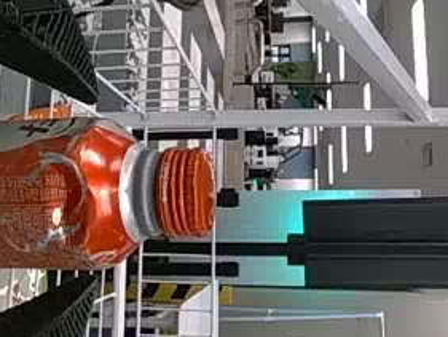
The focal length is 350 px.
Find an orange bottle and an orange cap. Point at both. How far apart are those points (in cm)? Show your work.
Orange bottle: at (16, 197), depth: about 12.2 cm
Orange cap: at (187, 192), depth: about 13.3 cm
Gap in the image plane: about 6.0 cm
Depth gap = 13.3 - 12.2 = 1.1 cm
Total distance = sqrt(gap in the image plane^2 + depth gap^2) = sqrt(6.0^2 + 1.1^2) = 6.1 cm
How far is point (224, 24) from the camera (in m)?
6.12
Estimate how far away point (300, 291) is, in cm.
190.9
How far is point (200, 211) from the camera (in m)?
0.14
